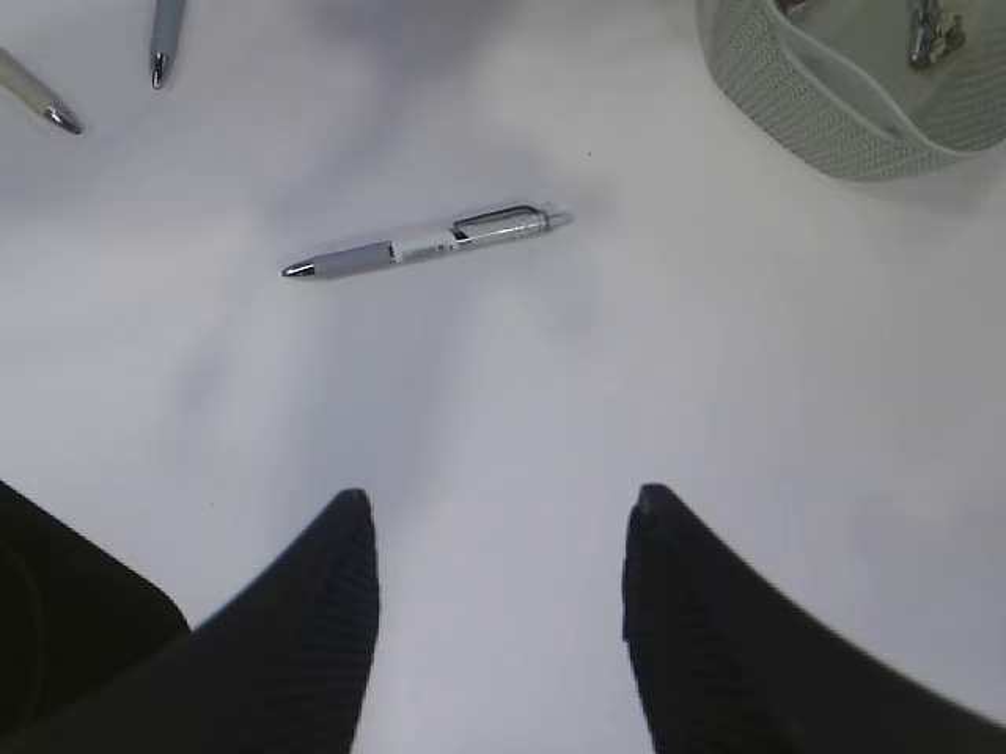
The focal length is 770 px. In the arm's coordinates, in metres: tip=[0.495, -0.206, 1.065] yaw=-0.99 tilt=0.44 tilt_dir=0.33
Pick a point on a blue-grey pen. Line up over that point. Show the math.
Blue-grey pen: pixel (162, 27)
Where the gripper would land: (425, 397)
Gap right in the image: about -0.127 m
Gap up in the image: about 0.185 m
Image right, in the arm's axes = (cos(yaw), sin(yaw)) = (cos(-0.99), sin(-0.99)) = (0.549, -0.836)
Image up, in the arm's axes = (-sin(yaw), cos(yaw)) = (0.836, 0.549)
Move = gap right * image right + gap up * image up = -0.127 * (0.549, -0.836) + 0.185 * (0.836, 0.549) = (0.085, 0.208) m
Target = tip + move = (0.495, -0.206) + (0.085, 0.208) = (0.580, 0.002) m
Length of the move = sqrt(0.085^2 + 0.208^2) = 0.225 m
Lined up to begin with (within 0.02 m)? 0.225 >= 0.02, so no
